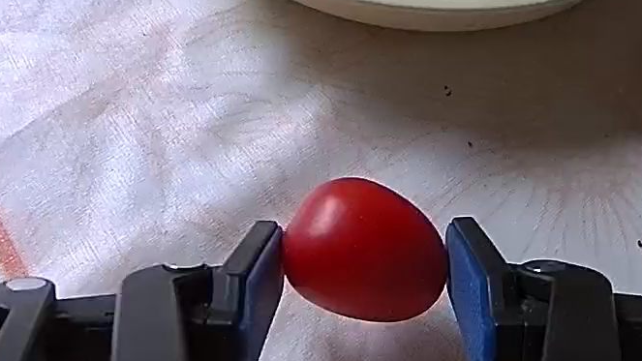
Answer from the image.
If the robot turned its wrist camera as little as possible so that the cloth at pixel (63, 90) just slipped out of view, would it turn right or left? right
To drag the cloth at pixel (63, 90) toward the middle of the image, which side of it do you hold, left or right? right
